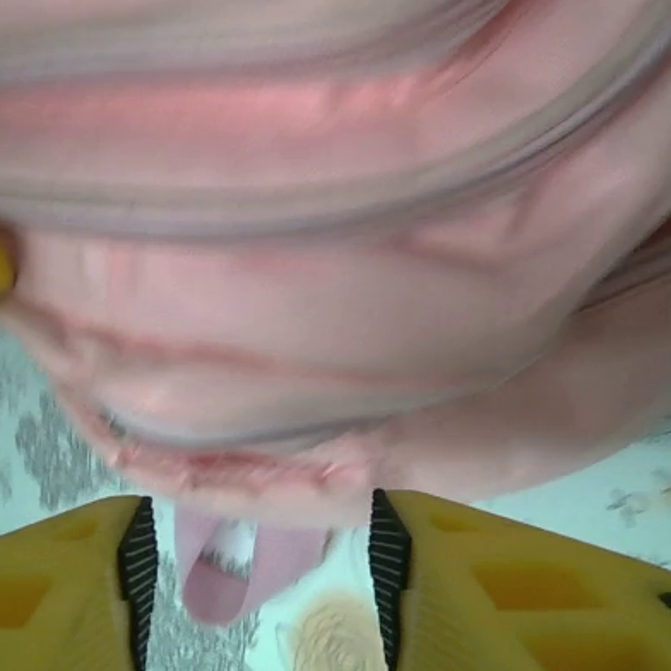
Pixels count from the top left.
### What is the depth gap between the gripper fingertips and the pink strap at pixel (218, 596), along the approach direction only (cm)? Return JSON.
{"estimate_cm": 10.8}

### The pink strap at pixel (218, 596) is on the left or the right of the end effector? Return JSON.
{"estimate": "left"}

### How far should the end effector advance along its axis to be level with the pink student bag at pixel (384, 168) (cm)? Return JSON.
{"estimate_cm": 6.3}

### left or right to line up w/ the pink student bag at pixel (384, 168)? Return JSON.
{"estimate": "right"}

